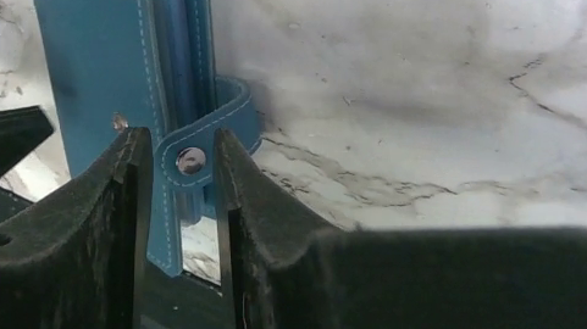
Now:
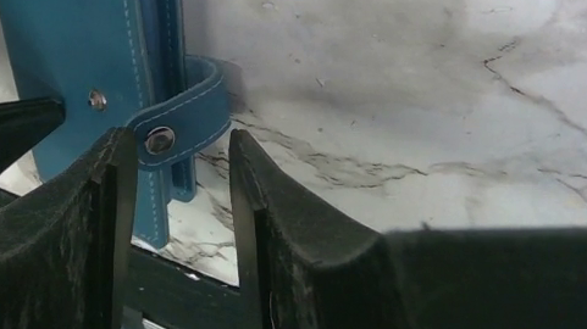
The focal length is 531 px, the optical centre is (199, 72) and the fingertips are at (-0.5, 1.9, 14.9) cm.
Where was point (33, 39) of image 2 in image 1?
[72, 60]
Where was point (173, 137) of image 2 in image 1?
[204, 159]
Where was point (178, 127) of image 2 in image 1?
[207, 144]
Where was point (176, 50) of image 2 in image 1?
[206, 71]
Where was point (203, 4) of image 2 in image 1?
[232, 26]
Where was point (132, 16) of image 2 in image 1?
[148, 44]
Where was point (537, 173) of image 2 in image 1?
[570, 192]
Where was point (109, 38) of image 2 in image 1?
[128, 65]
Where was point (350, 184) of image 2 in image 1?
[380, 203]
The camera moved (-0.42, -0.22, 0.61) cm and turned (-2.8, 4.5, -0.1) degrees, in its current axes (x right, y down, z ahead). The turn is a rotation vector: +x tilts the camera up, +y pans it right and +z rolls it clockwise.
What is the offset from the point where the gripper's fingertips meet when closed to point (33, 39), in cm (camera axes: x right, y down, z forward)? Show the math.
Match in image 1: (72, 60)
Lens distortion: small
With the camera's turn undone = (72, 60) rotated by (2.8, -4.5, 0.1) degrees = (27, 33)
Disparity in x = 27 - 33 = -6 px, too small to triangulate
Estimated depth ≈ 18.4 cm
Right of the camera = (x - centre x) * depth / focal length = (33 - 199) * 18.4 / 531 = -5.8 cm
Down from the camera = (y - centre y) * depth / focal length = (39 - 72) * 18.4 / 531 = -1.1 cm
Offset = (right, down, depth) - fingertips = (-5.8, -1.1, 18.4) - (-0.5, 1.9, 14.9) = (-5.3, -3.0, 3.5) cm
Is that point where the fingertips would close? no
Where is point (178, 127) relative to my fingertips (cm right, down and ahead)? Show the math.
Match in image 1: (207, 144)
Lens distortion: small
With the camera's turn undone = (207, 144) rotated by (2.8, -4.5, 0.1) degrees = (165, 118)
Disparity in x = 165 - 178 = -13 px
Pixels from centre = 165 - 199 = -34 px
Depth = (focal length * move right - pixels from centre * move ahead) / disparity = (531 * (-0.42) - (-34) * 0.61) / (-13) = (-223.02 - (-20.74)) / (-13) = -202.28 / (-13) = 15.6 cm
Right of the camera = (x - centre x) * depth / focal length = (178 - 199) * 15.6 / 531 = -0.6 cm
Down from the camera = (y - centre y) * depth / focal length = (127 - 72) * 15.6 / 531 = 1.6 cm
Offset = (right, down, depth) - fingertips = (-0.6, 1.6, 15.6) - (-0.5, 1.9, 14.9) = (-0.1, -0.3, 0.7) cm
Is that point where the fingertips would close? maybe
